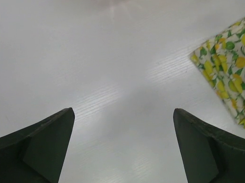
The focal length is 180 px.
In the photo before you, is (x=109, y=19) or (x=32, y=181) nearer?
(x=32, y=181)

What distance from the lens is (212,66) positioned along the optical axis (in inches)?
13.38

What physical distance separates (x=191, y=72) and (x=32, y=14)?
320 mm

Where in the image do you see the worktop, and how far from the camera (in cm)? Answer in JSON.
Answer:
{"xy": [72, 47], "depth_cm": 34.8}

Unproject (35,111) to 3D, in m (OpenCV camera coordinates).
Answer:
(-0.159, 0.036, 0.340)

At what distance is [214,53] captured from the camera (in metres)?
0.341

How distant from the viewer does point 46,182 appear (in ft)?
0.342

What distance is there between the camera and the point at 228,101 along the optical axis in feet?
1.099

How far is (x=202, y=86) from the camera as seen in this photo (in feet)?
1.126

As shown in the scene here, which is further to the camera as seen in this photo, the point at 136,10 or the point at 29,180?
the point at 136,10

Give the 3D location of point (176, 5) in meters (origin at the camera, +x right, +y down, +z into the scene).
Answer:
(0.105, -0.169, 0.354)

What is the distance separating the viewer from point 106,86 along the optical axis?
344 millimetres

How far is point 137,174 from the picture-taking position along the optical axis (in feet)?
1.096

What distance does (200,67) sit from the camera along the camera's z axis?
345mm

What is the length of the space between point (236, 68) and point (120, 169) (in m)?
0.284

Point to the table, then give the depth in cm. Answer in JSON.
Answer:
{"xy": [96, 47], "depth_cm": 34.8}

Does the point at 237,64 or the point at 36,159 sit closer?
the point at 36,159

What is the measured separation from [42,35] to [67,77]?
93 mm

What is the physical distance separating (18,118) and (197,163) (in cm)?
33.4
